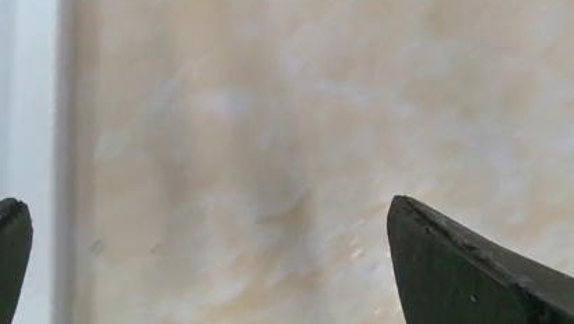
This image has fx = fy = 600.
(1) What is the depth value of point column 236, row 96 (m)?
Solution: 0.262
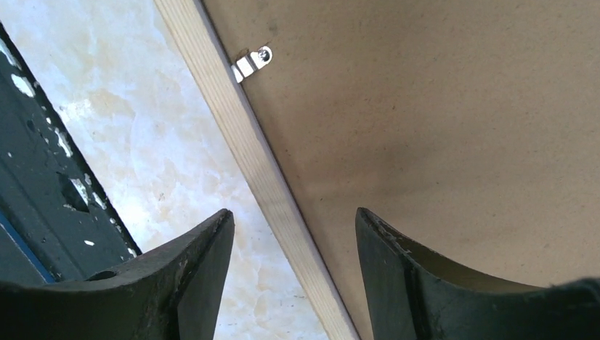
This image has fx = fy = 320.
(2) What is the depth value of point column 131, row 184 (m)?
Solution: 0.178
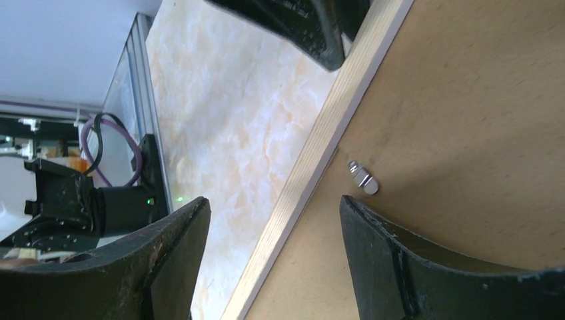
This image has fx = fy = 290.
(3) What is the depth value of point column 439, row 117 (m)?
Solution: 0.119
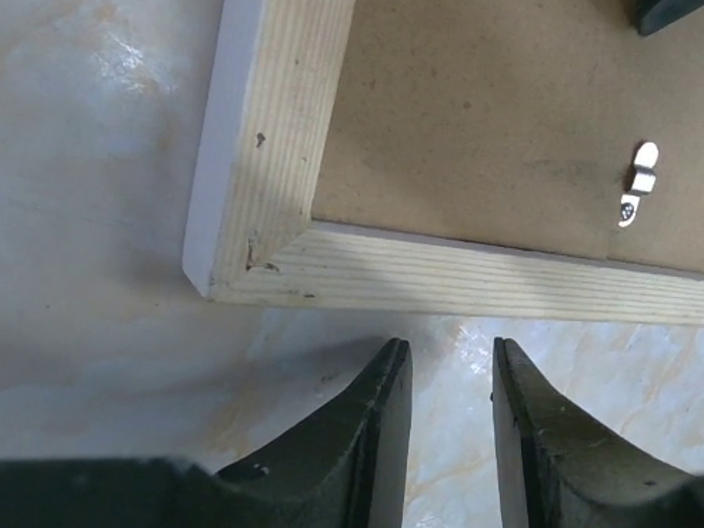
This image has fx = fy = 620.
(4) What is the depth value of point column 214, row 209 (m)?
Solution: 0.107
